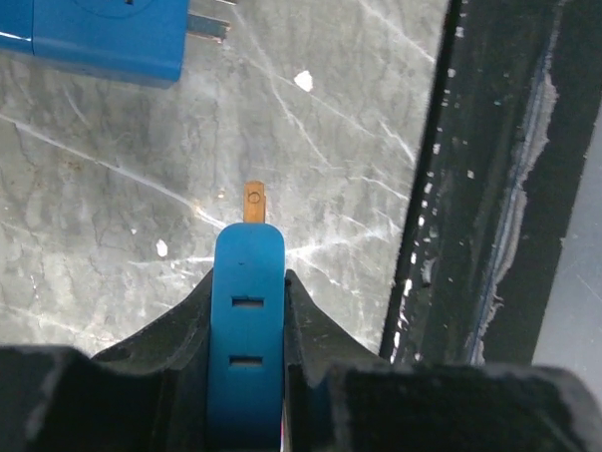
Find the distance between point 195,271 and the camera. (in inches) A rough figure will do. Approximately 8 inches.
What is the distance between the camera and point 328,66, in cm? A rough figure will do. Approximately 21 centimeters.
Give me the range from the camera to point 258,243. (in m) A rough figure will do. Approximately 0.10 meters.
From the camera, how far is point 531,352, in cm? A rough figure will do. Approximately 31 centimeters.
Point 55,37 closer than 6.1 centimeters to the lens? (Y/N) N.
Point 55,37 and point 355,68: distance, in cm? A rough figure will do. Approximately 14 centimeters.
